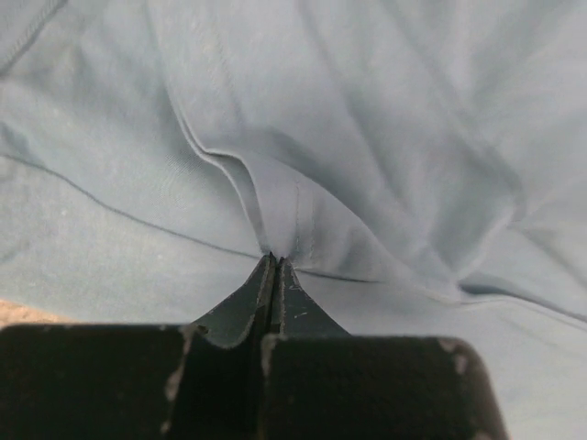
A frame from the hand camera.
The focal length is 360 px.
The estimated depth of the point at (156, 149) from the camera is 17.3 centimeters.
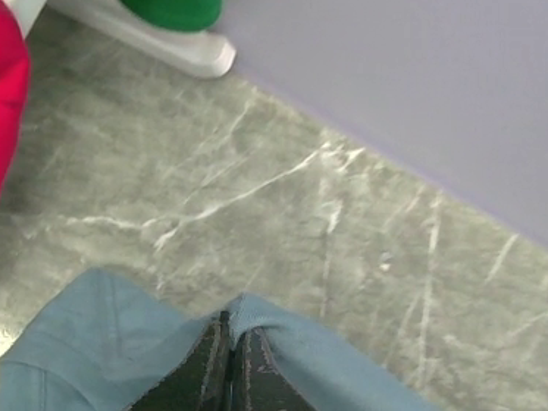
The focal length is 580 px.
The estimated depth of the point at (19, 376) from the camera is 35.1 centimeters.
